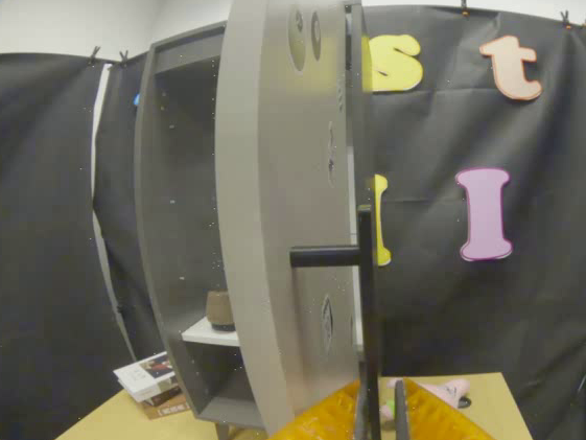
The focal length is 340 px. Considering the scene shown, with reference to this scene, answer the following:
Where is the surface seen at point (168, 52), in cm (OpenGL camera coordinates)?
(-27.1, 37.5, -54.9)

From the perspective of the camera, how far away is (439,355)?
2.835ft

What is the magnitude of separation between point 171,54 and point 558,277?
1.16 meters

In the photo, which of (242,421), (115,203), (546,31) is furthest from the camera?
(115,203)

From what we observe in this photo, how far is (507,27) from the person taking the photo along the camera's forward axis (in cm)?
75.0

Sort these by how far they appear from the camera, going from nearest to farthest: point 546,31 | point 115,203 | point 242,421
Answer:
point 242,421 < point 546,31 < point 115,203

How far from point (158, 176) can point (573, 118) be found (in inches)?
43.53

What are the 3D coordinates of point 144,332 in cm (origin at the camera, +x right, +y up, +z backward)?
(-61.3, -47.2, -116.1)

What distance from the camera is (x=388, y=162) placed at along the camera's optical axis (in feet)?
2.94

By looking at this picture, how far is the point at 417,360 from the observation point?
887mm

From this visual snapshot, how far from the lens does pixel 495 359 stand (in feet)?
2.63

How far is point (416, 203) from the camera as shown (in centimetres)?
87.5

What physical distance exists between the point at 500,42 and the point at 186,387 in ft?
4.41

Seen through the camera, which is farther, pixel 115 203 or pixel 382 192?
pixel 115 203

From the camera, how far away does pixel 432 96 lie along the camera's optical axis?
85.4 centimetres

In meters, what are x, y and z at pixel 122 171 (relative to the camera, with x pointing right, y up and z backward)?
(-0.665, 0.220, -1.155)

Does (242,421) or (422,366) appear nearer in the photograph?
(242,421)

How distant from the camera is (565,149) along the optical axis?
0.72 meters

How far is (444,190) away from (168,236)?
0.70 m

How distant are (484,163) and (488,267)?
338mm

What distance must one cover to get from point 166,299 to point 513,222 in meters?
0.88

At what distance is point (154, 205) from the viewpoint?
0.58m

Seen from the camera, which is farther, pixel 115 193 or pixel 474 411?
pixel 115 193
